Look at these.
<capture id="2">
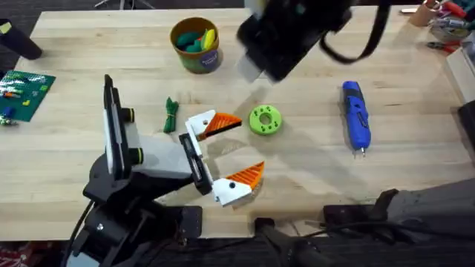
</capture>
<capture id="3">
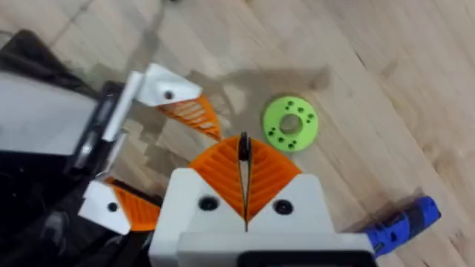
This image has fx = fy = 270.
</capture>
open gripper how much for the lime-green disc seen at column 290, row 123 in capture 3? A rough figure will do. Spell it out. Nine centimetres.
